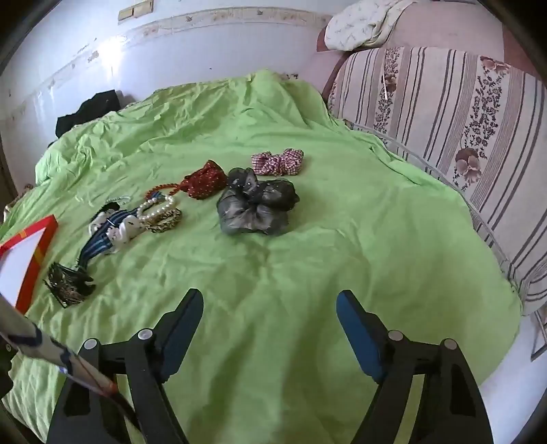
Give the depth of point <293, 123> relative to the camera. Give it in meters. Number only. 0.489
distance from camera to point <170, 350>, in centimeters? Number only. 6.6
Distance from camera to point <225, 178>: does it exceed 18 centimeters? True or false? True
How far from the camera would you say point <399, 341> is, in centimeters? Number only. 6.4
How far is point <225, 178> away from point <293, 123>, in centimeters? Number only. 29.4
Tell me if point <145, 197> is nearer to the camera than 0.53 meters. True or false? True
